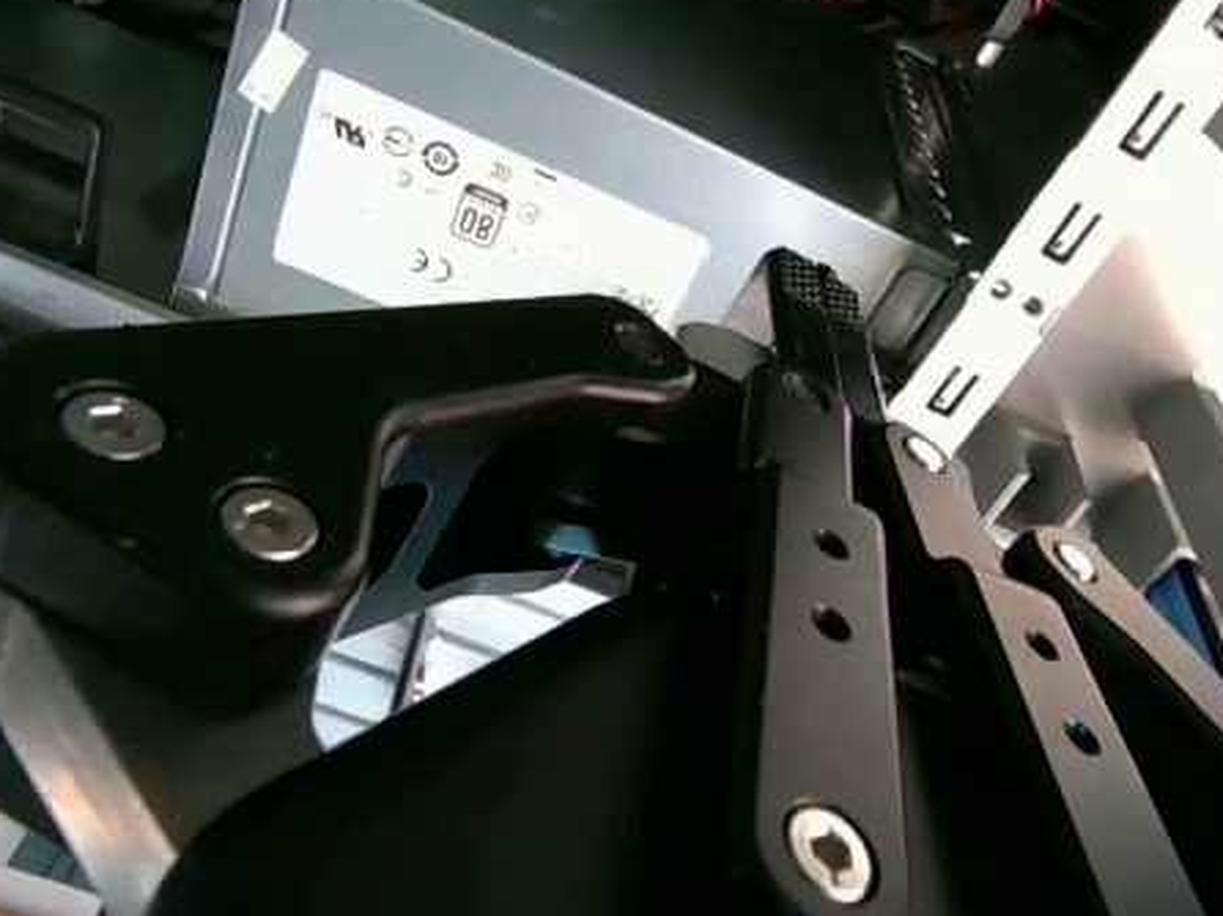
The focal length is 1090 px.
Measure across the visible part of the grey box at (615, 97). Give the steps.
Actual size ≈ 14.7 cm
Edges: (228, 77), (885, 111)
Size in the image = sqrt((885 - 228)^2 + (111 - 77)^2) = 658 px
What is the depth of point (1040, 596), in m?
0.104
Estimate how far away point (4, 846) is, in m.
0.402
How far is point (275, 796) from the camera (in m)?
0.061
